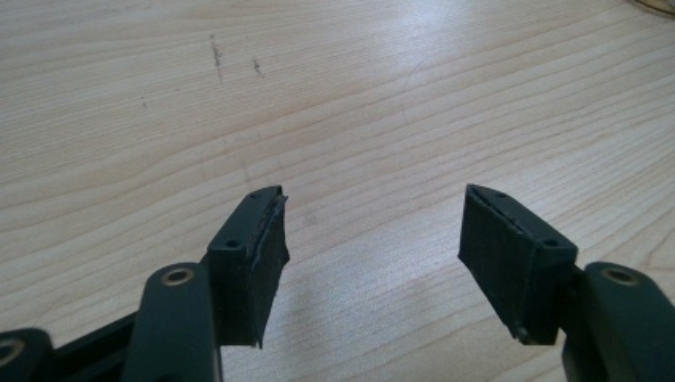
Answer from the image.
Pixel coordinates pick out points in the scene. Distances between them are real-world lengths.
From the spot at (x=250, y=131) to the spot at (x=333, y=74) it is 2 inches.
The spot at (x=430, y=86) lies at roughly 7 inches from the camera.
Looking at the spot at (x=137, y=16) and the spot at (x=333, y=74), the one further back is the spot at (x=137, y=16).
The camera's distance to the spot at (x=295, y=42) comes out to 8 inches.
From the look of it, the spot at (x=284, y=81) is 8 inches from the camera.
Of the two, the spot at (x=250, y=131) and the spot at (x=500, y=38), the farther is the spot at (x=500, y=38).
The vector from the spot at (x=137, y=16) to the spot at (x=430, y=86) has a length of 8 inches.
